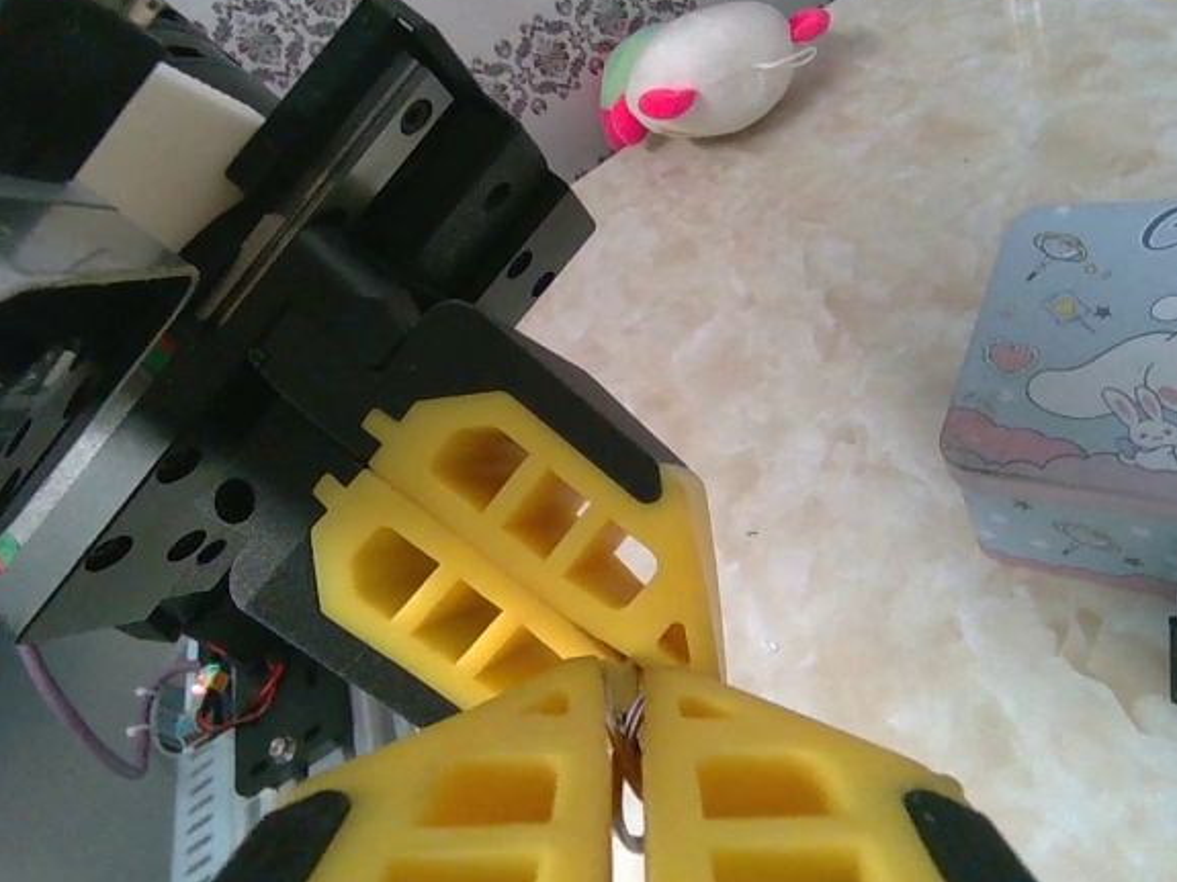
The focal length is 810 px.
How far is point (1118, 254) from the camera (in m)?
0.295
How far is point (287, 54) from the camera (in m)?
0.591
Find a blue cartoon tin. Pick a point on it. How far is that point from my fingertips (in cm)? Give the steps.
Where the fingertips would meet: pixel (626, 707), depth ~ 9.3 cm
Blue cartoon tin: pixel (1108, 441), depth ~ 25.7 cm
Ahead = object depth - fingertip depth = 25.7 - 9.3 = 16.4 cm
Right of the fingertips ~ 15.6 cm
Down from the fingertips ~ -2.3 cm
Straight-line distance = sqrt(ahead**2 + right**2 + down**2) = sqrt(16.4**2 + 15.6**2 + (-2.3)**2) = 22.8 cm
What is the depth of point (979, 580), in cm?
32.2
